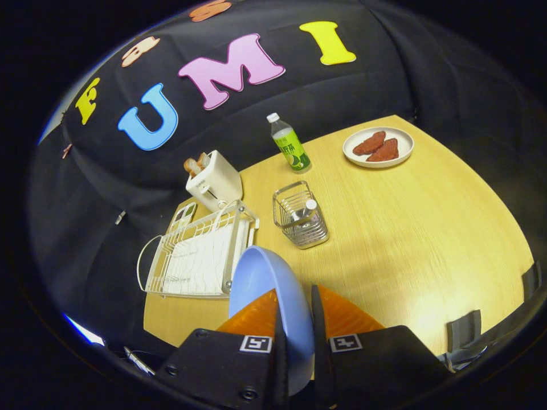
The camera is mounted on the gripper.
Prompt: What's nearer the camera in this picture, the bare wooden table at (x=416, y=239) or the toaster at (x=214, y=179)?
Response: bare wooden table

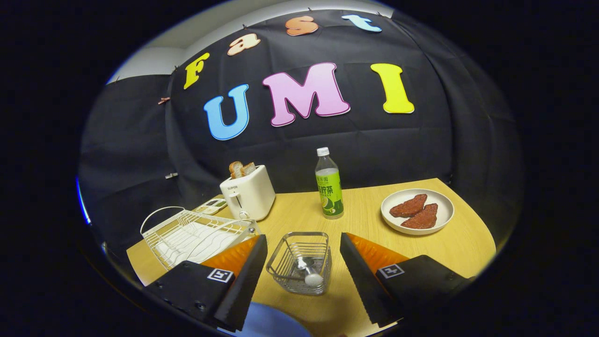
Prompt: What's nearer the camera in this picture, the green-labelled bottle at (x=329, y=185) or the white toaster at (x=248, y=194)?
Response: green-labelled bottle

